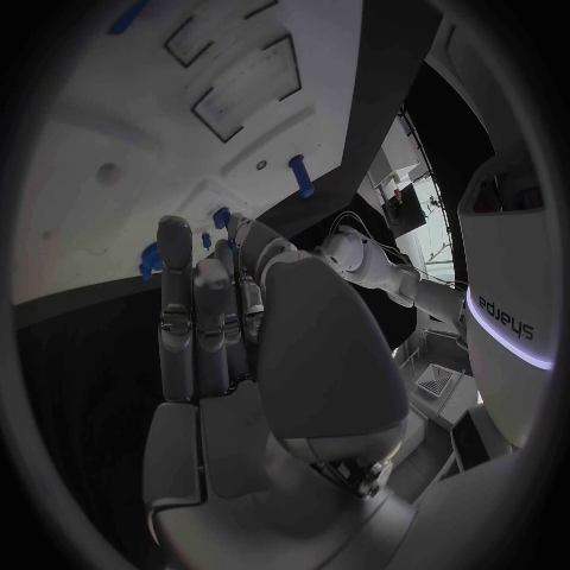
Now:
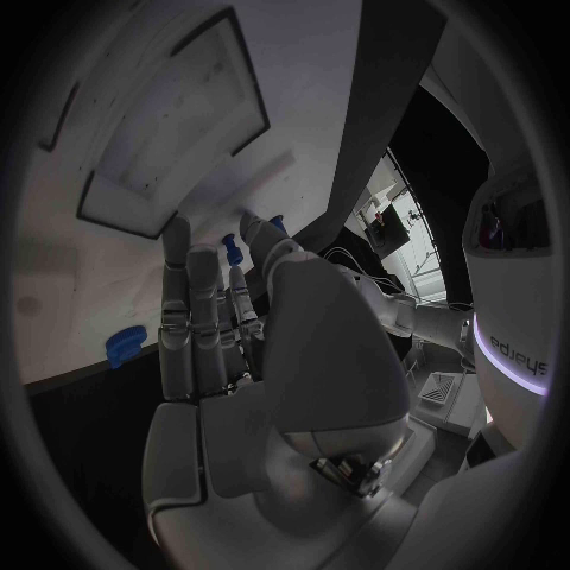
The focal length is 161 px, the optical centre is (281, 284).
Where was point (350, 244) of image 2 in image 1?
[364, 212]
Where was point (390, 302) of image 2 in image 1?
[394, 270]
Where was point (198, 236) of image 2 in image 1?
[246, 154]
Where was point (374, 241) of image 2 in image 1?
[390, 218]
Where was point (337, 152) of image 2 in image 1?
[349, 112]
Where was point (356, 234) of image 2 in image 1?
[373, 207]
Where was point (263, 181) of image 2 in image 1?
[293, 123]
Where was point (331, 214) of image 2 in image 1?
[345, 170]
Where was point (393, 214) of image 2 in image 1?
[413, 195]
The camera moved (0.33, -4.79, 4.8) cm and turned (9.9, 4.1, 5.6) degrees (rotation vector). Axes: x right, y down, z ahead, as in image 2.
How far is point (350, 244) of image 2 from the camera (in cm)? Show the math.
In image 1: (364, 212)
Lens distortion: too large to triangulate
Estimated depth ≈ 131.5 cm
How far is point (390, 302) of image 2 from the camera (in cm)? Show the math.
In image 1: (394, 270)
Lens distortion: too large to triangulate
Estimated depth ≈ 45.2 cm
